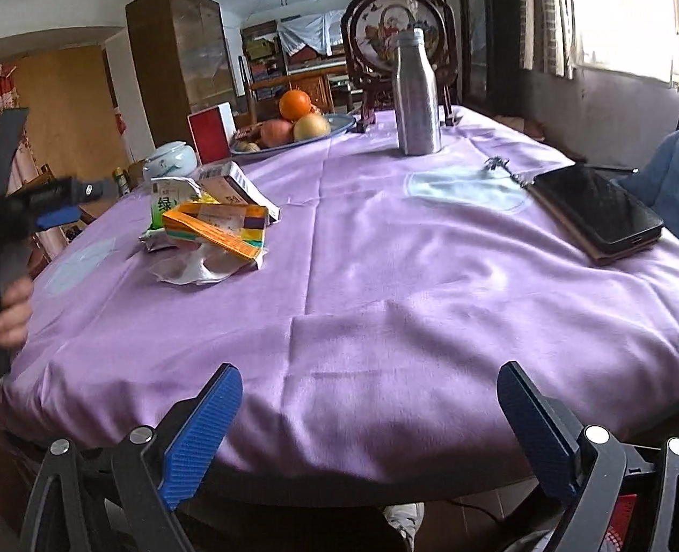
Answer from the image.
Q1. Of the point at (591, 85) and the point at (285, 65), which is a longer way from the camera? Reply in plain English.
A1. The point at (285, 65) sits farther back.

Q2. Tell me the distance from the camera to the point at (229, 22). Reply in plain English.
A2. 346.3cm, roughly.

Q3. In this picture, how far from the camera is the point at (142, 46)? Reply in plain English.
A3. The camera is 179.0cm from the point at (142, 46).

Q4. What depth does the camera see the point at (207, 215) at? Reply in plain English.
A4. The depth is 32.7cm.

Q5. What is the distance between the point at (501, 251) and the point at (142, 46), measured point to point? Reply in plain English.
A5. About 292.0cm apart.

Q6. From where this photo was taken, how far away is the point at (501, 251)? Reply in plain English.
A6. I'd estimate 24.7cm.

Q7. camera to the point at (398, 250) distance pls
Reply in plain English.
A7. 27.7cm or so.

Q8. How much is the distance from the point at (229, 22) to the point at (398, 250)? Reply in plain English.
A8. Straight line: 504.9cm.

